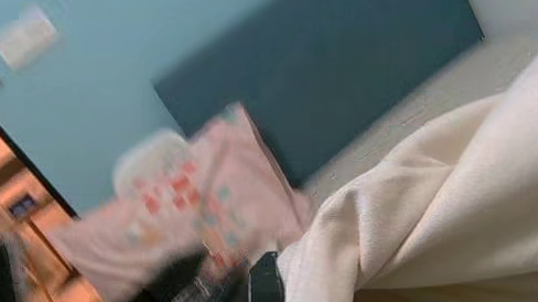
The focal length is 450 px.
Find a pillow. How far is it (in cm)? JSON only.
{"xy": [224, 197], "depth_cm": 108.8}
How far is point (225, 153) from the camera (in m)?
1.108
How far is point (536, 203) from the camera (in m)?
0.075
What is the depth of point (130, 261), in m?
1.143
